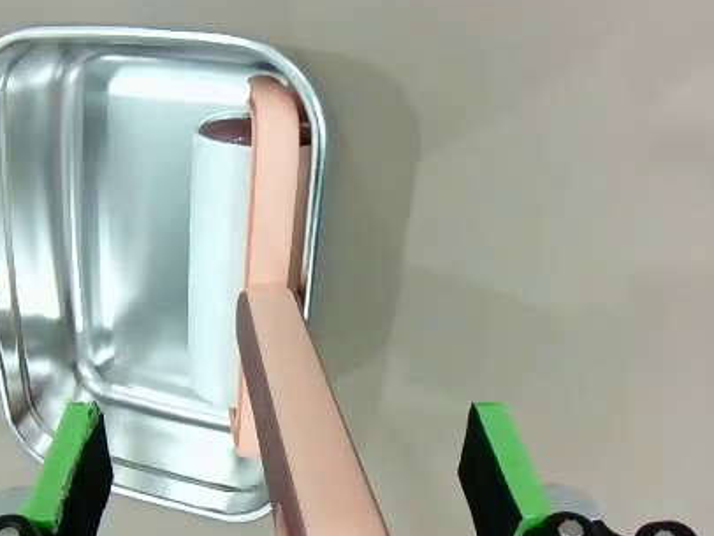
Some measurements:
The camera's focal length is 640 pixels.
[request] How far is it from the handle at (294, 420) over to the spot at pixel (65, 111)?
[a] 8cm
[b] 18cm
[c] 12cm
[reply] b
[request] How far is it from the spot at pixel (693, 438) over to the spot at pixel (292, 347)?
[a] 10cm
[b] 21cm
[reply] b
[request] How far is it from the spot at pixel (574, 424) over to the spot at pixel (115, 157)?
[a] 72cm
[b] 13cm
[c] 23cm
[d] 41cm
[reply] c
[request] How far is it from the spot at pixel (382, 398) over to the spot at pixel (6, 452)?
[a] 23cm
[b] 14cm
[reply] a
[request] What's the camera depth reading for the handle at (294, 420)?
[a] 13cm
[b] 8cm
[reply] a
[request] I want to know how far the spot at pixel (65, 111) is from the camera.
[a] 34cm
[b] 17cm
[c] 24cm
[reply] c
